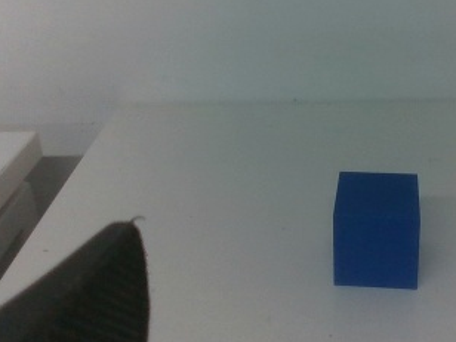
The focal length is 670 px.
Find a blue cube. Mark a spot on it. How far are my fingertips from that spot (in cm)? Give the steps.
Where the fingertips would meet: pixel (348, 266), depth ≈ 11.9 cm
Blue cube: pixel (378, 196), depth ≈ 40.1 cm
Forward = object depth - fingertip depth = 40.1 - 11.9 = 28.2 cm
Right of the fingertips ≈ 2.7 cm
Down from the fingertips ≈ 3.1 cm
Distance = √(forward² + right² + down²) = √(28.2² + 2.7² + 3.1²) = 28.5 cm
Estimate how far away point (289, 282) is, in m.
0.413
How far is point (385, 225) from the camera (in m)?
0.383
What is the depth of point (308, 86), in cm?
64.2
